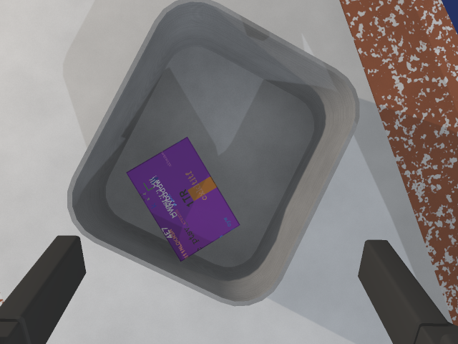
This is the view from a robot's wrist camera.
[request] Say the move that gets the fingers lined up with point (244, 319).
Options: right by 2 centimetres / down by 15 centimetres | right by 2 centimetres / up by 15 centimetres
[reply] right by 2 centimetres / down by 15 centimetres
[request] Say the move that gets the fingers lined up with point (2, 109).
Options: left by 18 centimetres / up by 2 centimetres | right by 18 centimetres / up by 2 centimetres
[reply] left by 18 centimetres / up by 2 centimetres
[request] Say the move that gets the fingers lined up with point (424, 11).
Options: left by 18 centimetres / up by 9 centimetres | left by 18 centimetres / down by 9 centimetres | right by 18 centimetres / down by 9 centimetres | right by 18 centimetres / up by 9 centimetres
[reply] right by 18 centimetres / up by 9 centimetres
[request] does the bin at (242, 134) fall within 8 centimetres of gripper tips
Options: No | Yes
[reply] No
